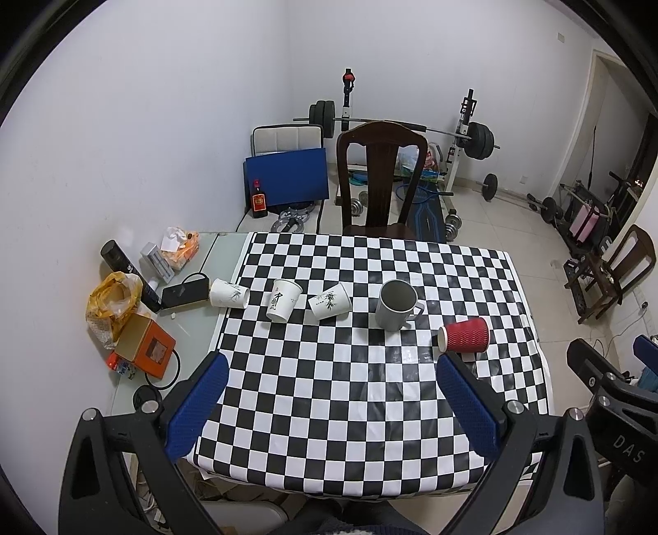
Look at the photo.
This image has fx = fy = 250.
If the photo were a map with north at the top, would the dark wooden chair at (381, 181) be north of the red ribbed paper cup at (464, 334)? yes
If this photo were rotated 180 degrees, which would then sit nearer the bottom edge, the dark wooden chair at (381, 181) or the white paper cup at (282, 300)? the dark wooden chair
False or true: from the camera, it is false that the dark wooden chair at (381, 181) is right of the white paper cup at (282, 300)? false
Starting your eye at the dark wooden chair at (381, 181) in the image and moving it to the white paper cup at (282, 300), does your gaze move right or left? left
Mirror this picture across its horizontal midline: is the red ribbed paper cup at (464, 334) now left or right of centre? right
